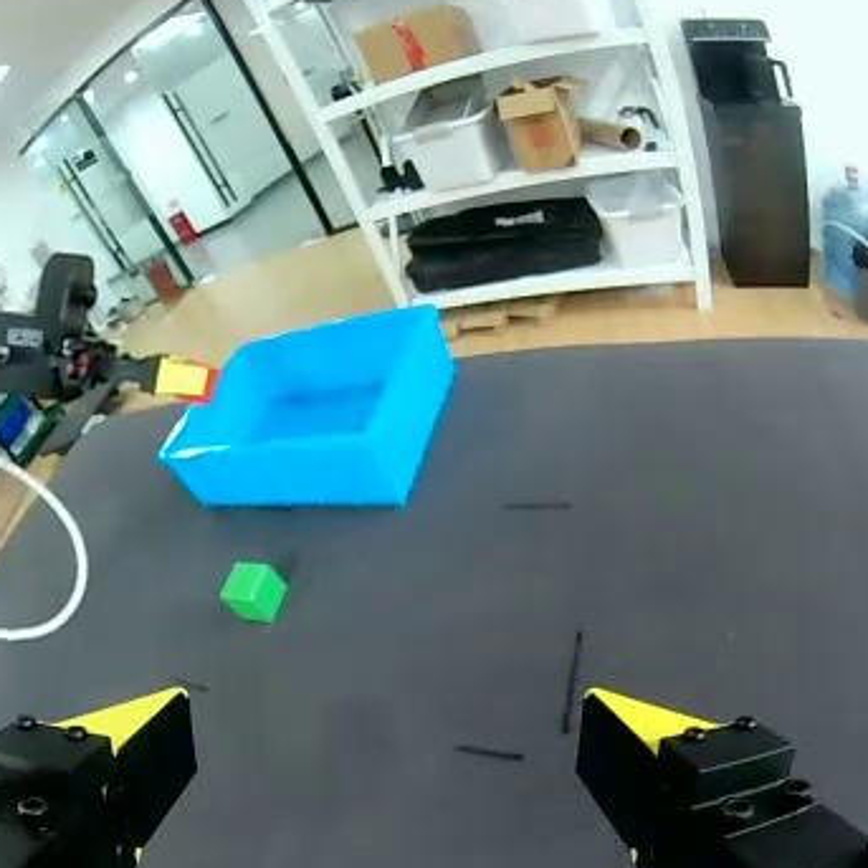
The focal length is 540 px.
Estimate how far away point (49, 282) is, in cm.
30.8
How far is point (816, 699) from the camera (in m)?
0.195
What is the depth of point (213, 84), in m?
2.719
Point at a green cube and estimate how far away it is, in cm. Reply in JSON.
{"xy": [251, 588], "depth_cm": 35.5}
